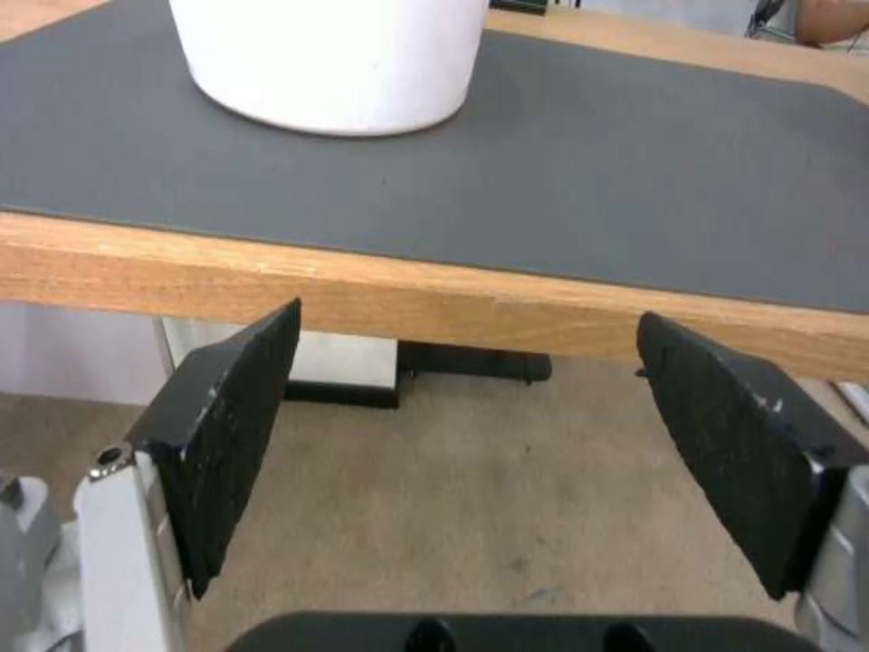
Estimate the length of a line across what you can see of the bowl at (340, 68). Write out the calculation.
Real size ~ 16.7 cm
Endpoints: (188, 68), (472, 68)
Size in the image = 472 - 188 = 284 px
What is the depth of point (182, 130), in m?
0.228
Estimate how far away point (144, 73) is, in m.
0.271
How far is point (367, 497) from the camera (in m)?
0.985
